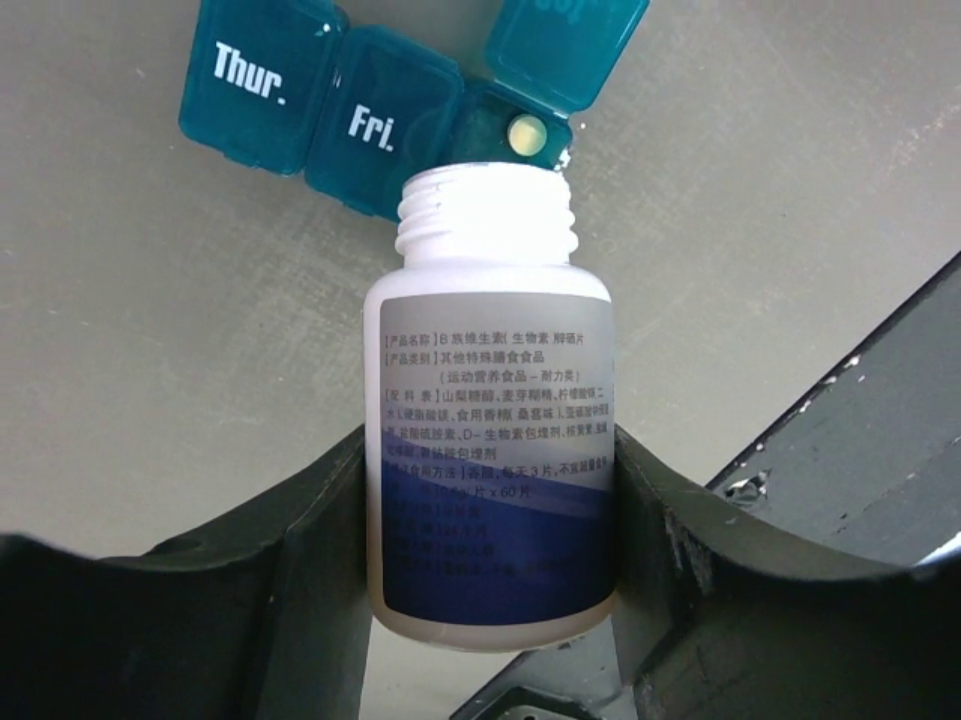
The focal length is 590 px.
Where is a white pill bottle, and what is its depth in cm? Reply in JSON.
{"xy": [488, 336], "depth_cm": 9.8}
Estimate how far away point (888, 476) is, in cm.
24.0
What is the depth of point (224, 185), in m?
0.16
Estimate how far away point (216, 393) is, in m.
0.20
